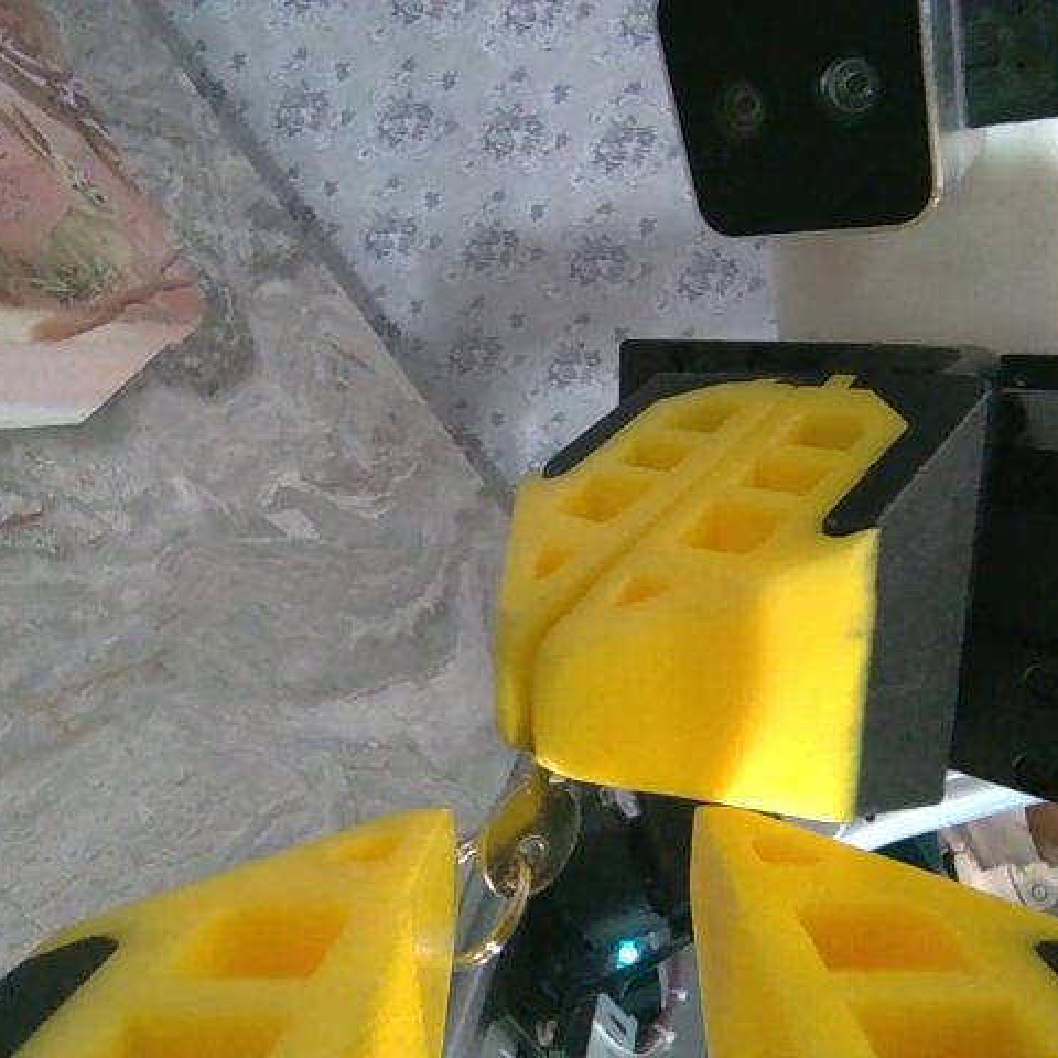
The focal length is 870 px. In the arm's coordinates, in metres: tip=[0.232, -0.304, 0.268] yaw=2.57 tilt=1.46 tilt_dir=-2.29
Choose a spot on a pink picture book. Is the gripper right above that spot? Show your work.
Pink picture book: pixel (18, 276)
Where the gripper would land: (574, 855)
Offset right in the image ≈ -0.105 m
Offset up in the image ≈ 0.231 m
Image right, in the arm's axes = (cos(yaw), sin(yaw)) = (cos(2.57), sin(2.57)) = (-0.841, 0.541)
Image up, in the arm's axes = (-sin(yaw), cos(yaw)) = (-0.541, -0.841)
Move = offset right × image right + offset up × image up = -0.105 × (-0.841, 0.541) + 0.231 × (-0.541, -0.841) = (-0.037, -0.251) m
New position = tip + move = (0.232, -0.304) + (-0.037, -0.251) = (0.195, -0.555) m
Length of the move = √((-0.037)² + (-0.251)²) = 0.254 m
Lined up (within 0.02 m)? 0.254 ≥ 0.02, so no
